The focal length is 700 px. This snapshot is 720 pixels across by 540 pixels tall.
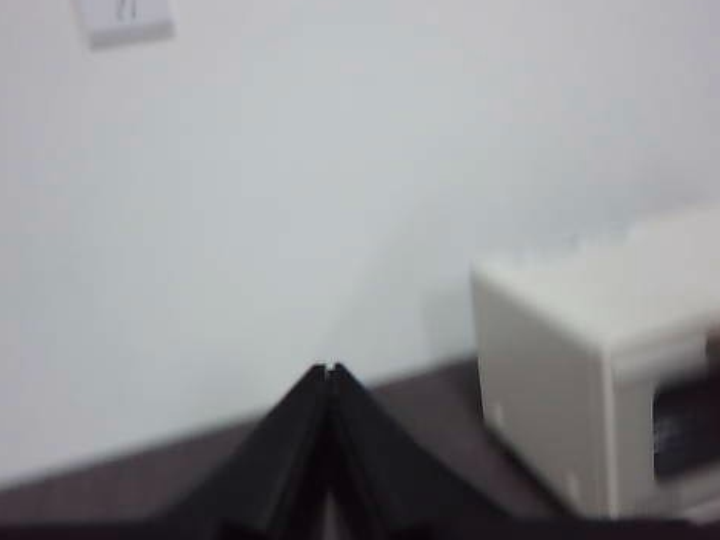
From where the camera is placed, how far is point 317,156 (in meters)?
0.779

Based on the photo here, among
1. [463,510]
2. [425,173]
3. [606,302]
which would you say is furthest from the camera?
[425,173]

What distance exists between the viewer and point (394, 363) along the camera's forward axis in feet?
2.935

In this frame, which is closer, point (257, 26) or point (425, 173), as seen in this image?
point (257, 26)

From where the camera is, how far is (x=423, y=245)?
0.855 metres

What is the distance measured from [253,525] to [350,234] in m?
0.747

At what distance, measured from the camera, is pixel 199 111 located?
72.6 cm

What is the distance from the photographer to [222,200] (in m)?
0.761

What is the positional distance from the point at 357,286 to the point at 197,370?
213 mm

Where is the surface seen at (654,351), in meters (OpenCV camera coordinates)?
(0.201, 0.056, 0.493)

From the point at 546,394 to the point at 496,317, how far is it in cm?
8.4

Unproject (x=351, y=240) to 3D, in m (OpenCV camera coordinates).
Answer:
(-0.010, -0.035, 0.823)

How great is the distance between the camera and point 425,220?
33.27 inches

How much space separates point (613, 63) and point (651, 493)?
1.740 ft

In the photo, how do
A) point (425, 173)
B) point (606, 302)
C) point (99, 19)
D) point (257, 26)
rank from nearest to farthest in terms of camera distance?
1. point (606, 302)
2. point (99, 19)
3. point (257, 26)
4. point (425, 173)

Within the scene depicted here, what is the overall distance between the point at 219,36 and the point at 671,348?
51.2cm

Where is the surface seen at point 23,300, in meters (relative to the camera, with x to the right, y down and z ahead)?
(-0.356, 0.033, 0.727)

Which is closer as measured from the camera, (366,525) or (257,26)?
(366,525)

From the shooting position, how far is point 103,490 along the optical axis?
746 mm

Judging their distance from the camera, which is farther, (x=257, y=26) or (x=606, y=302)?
(x=257, y=26)

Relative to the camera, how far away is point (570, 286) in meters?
0.575

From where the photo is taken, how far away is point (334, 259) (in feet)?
2.701

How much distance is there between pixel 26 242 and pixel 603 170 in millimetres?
687
